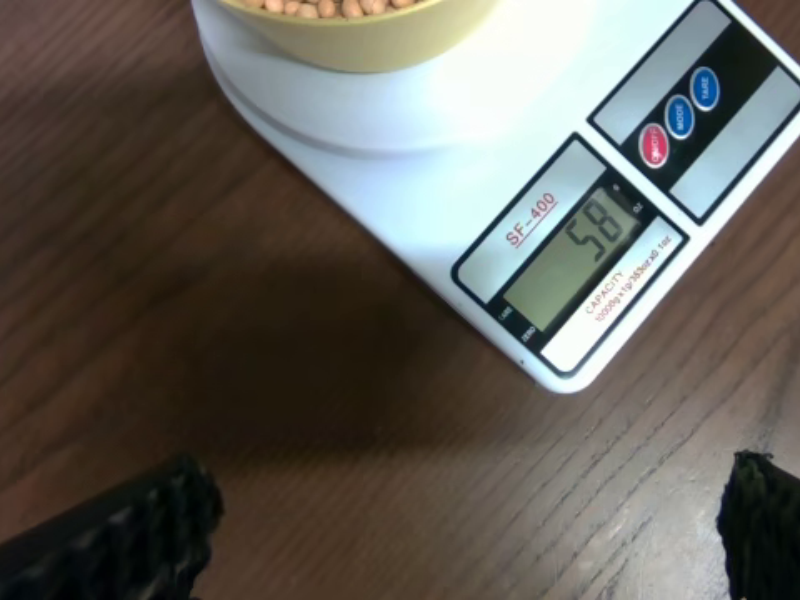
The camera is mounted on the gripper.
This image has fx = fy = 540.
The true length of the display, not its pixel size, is 2.1 inches.
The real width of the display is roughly 0.8 inches.
